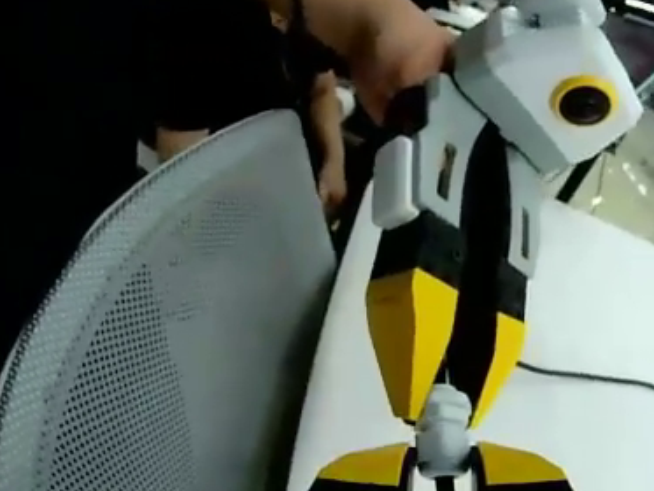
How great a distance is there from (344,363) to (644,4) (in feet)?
20.19

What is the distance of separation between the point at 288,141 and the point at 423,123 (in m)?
0.19

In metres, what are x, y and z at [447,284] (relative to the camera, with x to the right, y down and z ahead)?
(0.039, 0.013, 0.115)

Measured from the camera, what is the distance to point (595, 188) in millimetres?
2322

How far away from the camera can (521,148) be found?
0.15 meters

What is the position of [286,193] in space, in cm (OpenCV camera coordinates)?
(-3.5, -4.3, 30.9)

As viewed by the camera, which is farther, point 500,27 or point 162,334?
point 162,334

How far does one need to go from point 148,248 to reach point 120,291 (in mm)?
31

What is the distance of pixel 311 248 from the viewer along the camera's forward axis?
0.35 metres

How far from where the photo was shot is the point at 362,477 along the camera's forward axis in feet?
0.26

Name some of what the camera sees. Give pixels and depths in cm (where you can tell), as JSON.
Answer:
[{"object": "white mesh chair", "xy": [149, 358]}, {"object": "gland", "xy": [446, 435], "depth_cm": 10.2}]

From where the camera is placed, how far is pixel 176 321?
0.22 metres

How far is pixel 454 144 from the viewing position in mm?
130

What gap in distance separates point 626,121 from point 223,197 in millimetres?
237

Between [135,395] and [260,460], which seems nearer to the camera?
[135,395]

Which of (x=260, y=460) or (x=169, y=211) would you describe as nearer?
(x=169, y=211)

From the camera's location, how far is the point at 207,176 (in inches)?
9.29

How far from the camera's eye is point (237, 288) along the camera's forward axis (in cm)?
26.5
